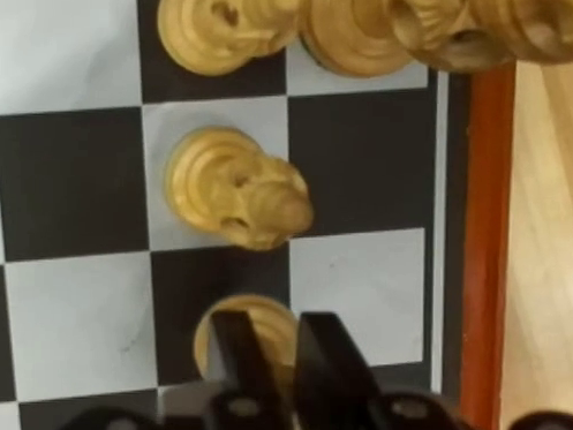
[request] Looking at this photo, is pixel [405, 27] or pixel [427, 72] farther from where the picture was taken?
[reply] Pixel [427, 72]
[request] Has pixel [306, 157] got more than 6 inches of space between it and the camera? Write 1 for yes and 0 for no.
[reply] 1
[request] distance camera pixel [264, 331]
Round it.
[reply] 9 inches
